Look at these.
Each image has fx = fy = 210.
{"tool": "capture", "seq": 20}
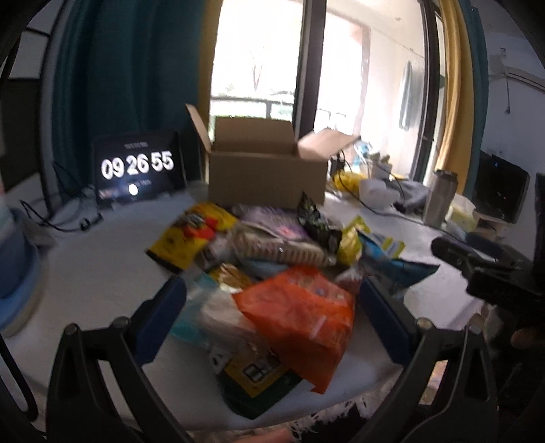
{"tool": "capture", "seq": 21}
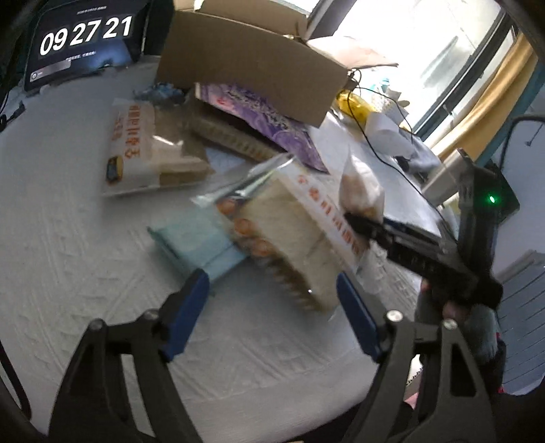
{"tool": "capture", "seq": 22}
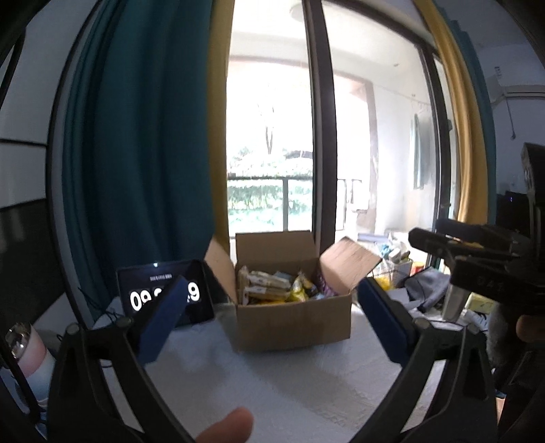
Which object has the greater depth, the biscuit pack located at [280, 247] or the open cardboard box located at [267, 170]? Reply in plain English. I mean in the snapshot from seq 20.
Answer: Of the pair the biscuit pack located at [280, 247] and the open cardboard box located at [267, 170], the one farther out is the open cardboard box.
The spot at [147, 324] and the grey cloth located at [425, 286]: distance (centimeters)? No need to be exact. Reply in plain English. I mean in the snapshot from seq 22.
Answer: The distance of the spot at [147, 324] from the grey cloth located at [425, 286] is about 75 centimeters.
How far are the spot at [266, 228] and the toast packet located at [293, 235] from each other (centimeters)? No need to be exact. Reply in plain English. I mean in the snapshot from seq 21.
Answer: A string stretched from the spot at [266, 228] to the toast packet located at [293, 235] would measure 2 centimeters.
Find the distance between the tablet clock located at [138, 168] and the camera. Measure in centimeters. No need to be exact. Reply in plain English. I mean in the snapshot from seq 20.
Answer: From the lens, the tablet clock located at [138, 168] is about 45 centimeters away.
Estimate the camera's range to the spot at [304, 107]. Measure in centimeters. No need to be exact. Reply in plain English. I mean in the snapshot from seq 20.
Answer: The distance from the camera to the spot at [304, 107] comes out to 66 centimeters.
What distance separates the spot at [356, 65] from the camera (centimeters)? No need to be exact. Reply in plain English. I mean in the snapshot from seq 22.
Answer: The spot at [356, 65] is at a depth of 74 centimeters.
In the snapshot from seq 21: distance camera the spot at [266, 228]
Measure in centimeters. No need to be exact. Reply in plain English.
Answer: The spot at [266, 228] appears at a camera distance of 13 centimeters.
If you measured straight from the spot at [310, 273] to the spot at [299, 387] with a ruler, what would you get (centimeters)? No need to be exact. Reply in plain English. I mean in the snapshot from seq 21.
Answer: Taking depth into account, the spot at [310, 273] and the spot at [299, 387] are 9 centimeters apart.
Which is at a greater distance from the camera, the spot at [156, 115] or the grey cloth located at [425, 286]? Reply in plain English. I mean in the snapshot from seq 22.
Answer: Of the spot at [156, 115] and the grey cloth located at [425, 286], the one sitting further away is the grey cloth located at [425, 286].
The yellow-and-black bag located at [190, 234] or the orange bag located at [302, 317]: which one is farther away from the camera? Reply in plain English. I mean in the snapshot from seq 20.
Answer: Of the yellow-and-black bag located at [190, 234] and the orange bag located at [302, 317], the one sitting further away is the yellow-and-black bag.
